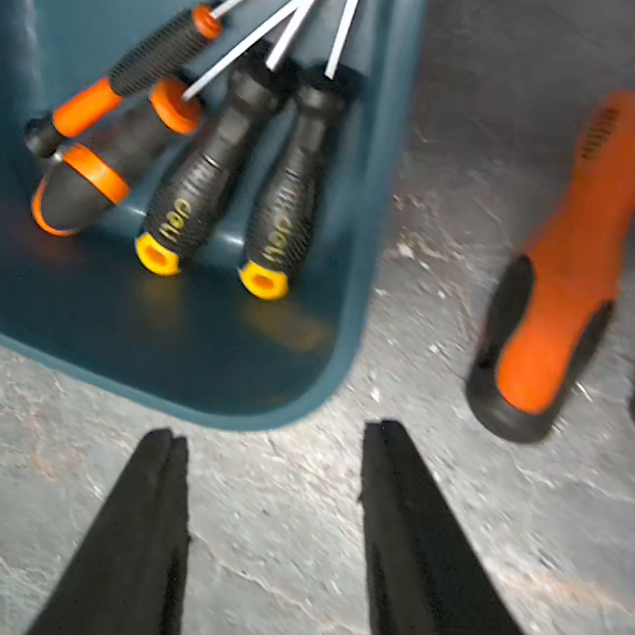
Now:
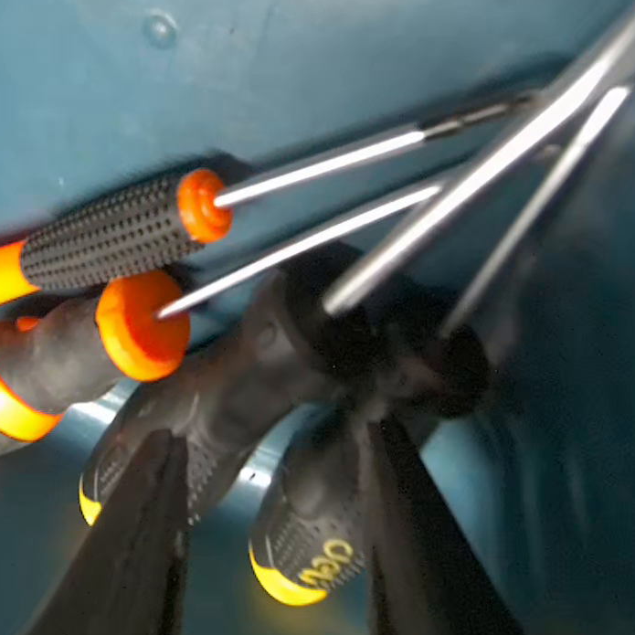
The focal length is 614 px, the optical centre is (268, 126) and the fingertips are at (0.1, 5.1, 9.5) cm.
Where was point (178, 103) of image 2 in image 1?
out of view
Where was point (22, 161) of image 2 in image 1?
[109, 27]
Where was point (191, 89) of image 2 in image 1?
out of view
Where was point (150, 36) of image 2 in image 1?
out of view
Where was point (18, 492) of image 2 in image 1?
[95, 257]
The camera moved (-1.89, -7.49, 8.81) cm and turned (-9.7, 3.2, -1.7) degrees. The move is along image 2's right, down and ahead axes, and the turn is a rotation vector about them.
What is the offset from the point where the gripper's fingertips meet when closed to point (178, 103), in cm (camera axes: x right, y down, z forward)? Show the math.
Match in image 1: out of view, so can't triangulate
Depth by eye ≈ 9.7 cm
Right of the camera = (x - centre x) × depth / focal length = (178 - 268) × 9.7 / 614 = -1.4 cm
Down from the camera = (y - centre y) × depth / focal length = (103 - 126) × 9.7 / 614 = -0.4 cm
Offset = (right, down, depth) - fingertips = (-1.4, -0.4, 9.7) - (0.1, 5.1, 9.5) = (-1.5, -5.5, 0.2) cm
Between the fingers? no
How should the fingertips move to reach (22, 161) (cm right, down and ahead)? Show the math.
Match in image 1: (109, 27)
Lens distortion: small
With the camera's turn undone = (109, 27) rotated by (9.7, -3.2, 1.7) degrees = (69, -92)
Disparity in y = -92 - 161 = -253 px
Pixels from centre = -92 - 126 = -218 px
Depth = (focal length × move down - pixels from centre × move ahead) / disparity = (614 × (-7.49) - (-218) × 8.81) / (-253) = (-4598.86 - (-1920.58)) / (-253) = -2678.28 / (-253) = 10.6 cm
Right of the camera = (x - centre x) × depth / focal length = (22 - 268) × 10.6 / 614 = -4.2 cm
Down from the camera = (y - centre y) × depth / focal length = (161 - 126) × 10.6 / 614 = 0.6 cm
Offset = (right, down, depth) - fingertips = (-4.2, 0.6, 10.6) - (0.1, 5.1, 9.5) = (-4.3, -4.5, 1.1) cm
Between the fingers? no
